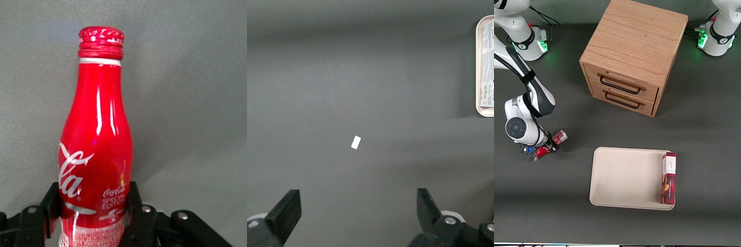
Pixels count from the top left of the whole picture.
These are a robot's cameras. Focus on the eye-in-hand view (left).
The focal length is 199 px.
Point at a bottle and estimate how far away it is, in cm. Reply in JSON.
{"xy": [96, 128], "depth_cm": 11.1}
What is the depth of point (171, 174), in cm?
17.3
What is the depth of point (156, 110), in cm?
16.0
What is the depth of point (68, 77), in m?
0.150
